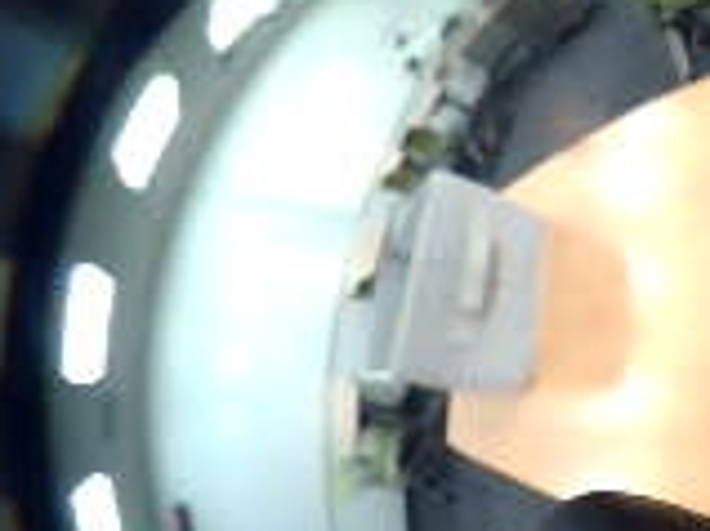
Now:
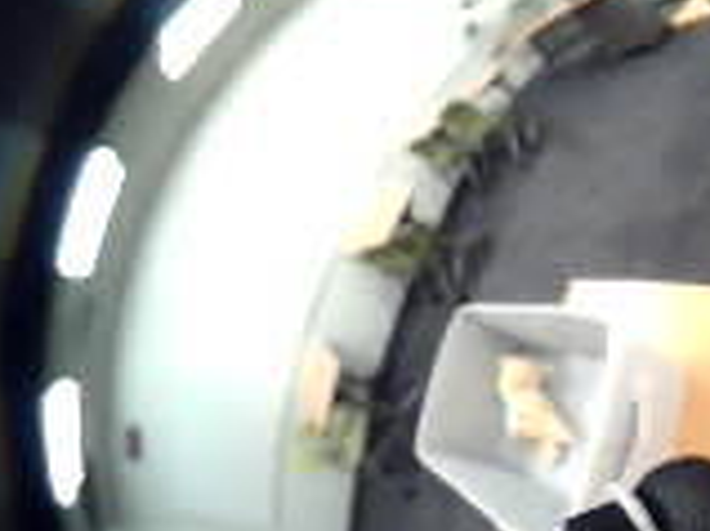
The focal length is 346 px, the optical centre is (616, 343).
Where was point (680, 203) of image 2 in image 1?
hidden
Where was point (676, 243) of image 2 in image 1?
hidden
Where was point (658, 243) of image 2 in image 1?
hidden
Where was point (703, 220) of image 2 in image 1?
hidden
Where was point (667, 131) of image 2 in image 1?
[607, 94]
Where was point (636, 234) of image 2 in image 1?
hidden
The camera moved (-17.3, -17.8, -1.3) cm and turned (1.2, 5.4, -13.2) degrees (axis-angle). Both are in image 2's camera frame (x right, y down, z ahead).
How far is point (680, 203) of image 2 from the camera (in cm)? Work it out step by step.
Match in image 1: hidden, so can't triangulate
Depth: about 148.7 cm
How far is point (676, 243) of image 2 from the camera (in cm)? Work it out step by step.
Match in image 1: hidden, so can't triangulate
Depth: about 143.8 cm
